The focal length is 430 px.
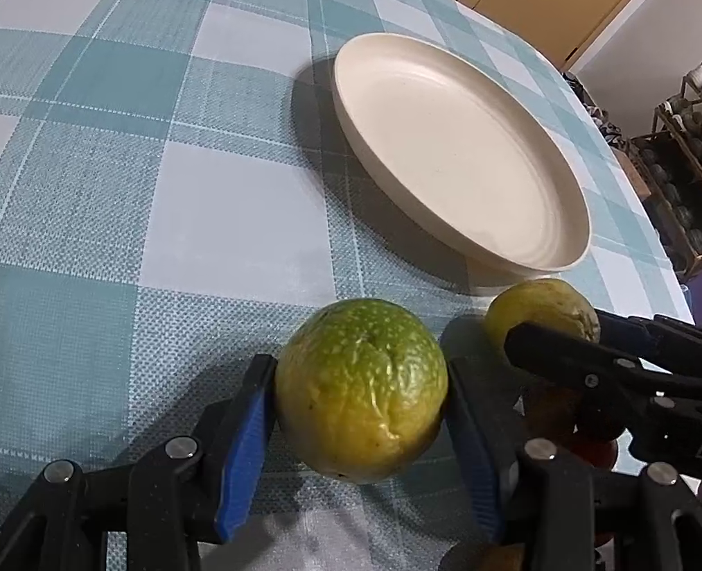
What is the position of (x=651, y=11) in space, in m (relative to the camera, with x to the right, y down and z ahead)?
(1.735, -1.544, 1.607)

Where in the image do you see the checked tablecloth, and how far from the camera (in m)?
[46,182], 0.135 m

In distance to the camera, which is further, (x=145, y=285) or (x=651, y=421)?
(x=145, y=285)

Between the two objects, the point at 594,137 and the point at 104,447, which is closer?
the point at 104,447

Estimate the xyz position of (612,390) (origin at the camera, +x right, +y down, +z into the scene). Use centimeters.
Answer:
(9.0, 3.8, 12.5)

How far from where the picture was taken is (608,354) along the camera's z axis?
0.134m

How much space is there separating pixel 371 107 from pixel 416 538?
0.750 feet

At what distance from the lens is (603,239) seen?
0.321 meters

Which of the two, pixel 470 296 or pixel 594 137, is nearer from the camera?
pixel 470 296

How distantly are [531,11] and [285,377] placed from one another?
2.561 metres

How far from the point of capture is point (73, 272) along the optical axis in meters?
0.128

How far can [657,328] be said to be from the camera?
0.559ft

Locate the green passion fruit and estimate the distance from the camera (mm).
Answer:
(360,387), 97 mm

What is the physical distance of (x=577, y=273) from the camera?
27.2 centimetres

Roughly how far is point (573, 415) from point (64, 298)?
207 mm

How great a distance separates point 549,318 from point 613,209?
0.953ft

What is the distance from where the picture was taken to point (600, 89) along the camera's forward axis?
79.10 inches

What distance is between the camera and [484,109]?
0.309m

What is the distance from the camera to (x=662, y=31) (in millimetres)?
1565
